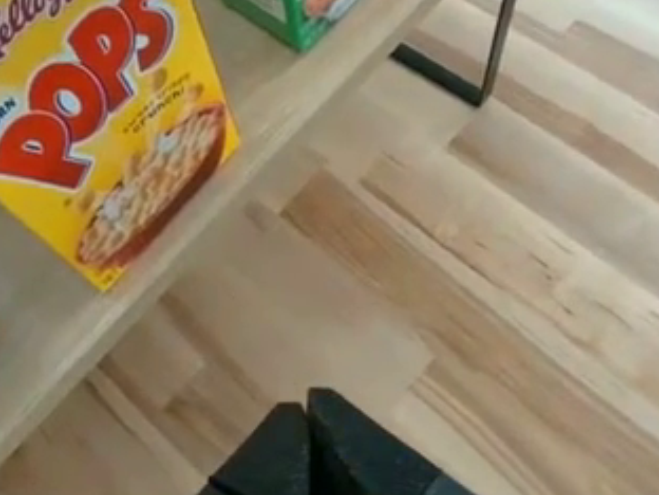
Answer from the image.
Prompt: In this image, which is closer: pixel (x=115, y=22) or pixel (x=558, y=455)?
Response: Pixel (x=115, y=22)

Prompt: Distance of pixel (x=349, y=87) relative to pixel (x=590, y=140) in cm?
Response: 20.0 cm

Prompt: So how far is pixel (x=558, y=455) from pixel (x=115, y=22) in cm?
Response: 28.5 cm

